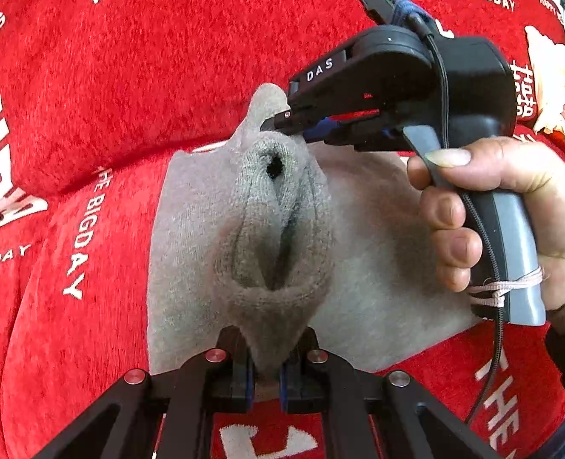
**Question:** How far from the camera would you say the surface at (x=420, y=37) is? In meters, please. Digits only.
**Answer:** 0.087

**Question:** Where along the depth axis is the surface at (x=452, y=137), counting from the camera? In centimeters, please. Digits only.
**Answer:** 10.1

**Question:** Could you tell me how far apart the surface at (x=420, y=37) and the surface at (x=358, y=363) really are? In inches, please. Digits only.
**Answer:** 7.6

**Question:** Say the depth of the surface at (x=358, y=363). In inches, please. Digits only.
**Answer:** 6.0

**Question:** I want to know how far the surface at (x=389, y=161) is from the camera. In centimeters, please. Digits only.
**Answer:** 26.4

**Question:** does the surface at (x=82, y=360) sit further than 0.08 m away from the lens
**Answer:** yes

